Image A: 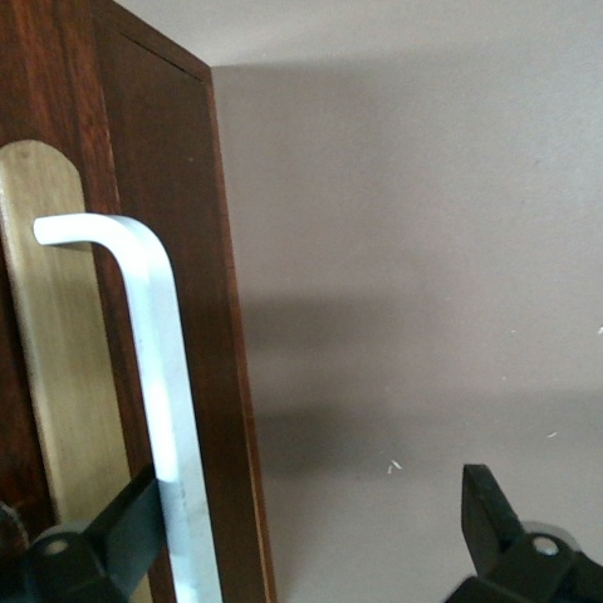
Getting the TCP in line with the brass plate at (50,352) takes 0.073 m left and 0.052 m up.
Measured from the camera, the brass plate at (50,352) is 0.135 m away.
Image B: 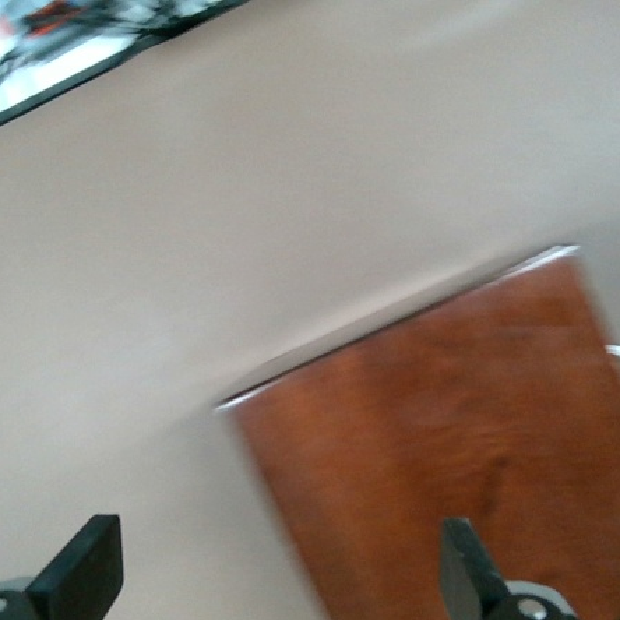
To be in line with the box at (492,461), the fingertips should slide 0.131 m right.
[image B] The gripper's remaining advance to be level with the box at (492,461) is 0.201 m.
